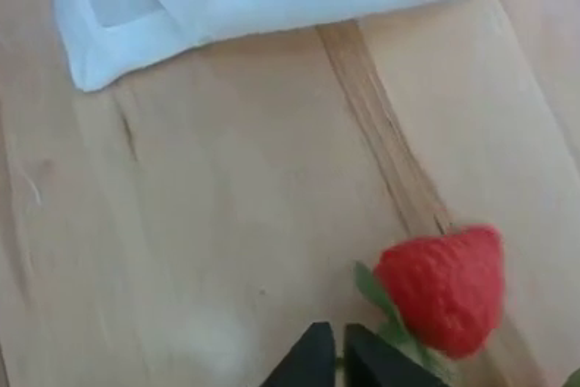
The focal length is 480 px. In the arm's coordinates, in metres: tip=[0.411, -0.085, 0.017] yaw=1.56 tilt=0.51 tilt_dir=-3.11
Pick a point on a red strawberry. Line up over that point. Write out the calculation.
Red strawberry: at (438, 271)
Where the gripper would land: (345, 342)
Gap right in the picture ≈ 0.021 m
Gap up in the picture ≈ 0.016 m
Picture right, in the arm's axes = (cos(yaw), sin(yaw)) = (cos(1.56), sin(1.56)) = (0.011, 1.000)
Picture up, in the arm's axes = (-sin(yaw), cos(yaw)) = (-1.000, 0.011)
Move = gap right · picture right + gap up · picture up = 0.021 · (0.011, 1.000) + 0.016 · (-1.000, 0.011) = (-0.016, 0.021) m
Target = tip + move = (0.411, -0.085) + (-0.016, 0.021) = (0.395, -0.064) m
Distance to move = √((-0.016)² + 0.021²) = 0.026 m
Lined up already (within 0.02 m)? 0.026 ≥ 0.02, so no
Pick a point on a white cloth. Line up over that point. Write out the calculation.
White cloth: at (122, 34)
Where the gripper would land: (345, 342)
Gap right in the picture ≈ -0.063 m
Gap up in the picture ≈ 0.085 m
Picture right, in the arm's axes = (cos(yaw), sin(yaw)) = (cos(1.56), sin(1.56)) = (0.011, 1.000)
Picture up, in the arm's axes = (-sin(yaw), cos(yaw)) = (-1.000, 0.011)
Move = gap right · picture right + gap up · picture up = -0.063 · (0.011, 1.000) + 0.085 · (-1.000, 0.011) = (-0.086, -0.062) m
Target = tip + move = (0.411, -0.085) + (-0.086, -0.062) = (0.325, -0.147) m
Distance to move = √((-0.086)² + (-0.062)²) = 0.106 m
Lined up already (within 0.02 m)? 0.106 ≥ 0.02, so no
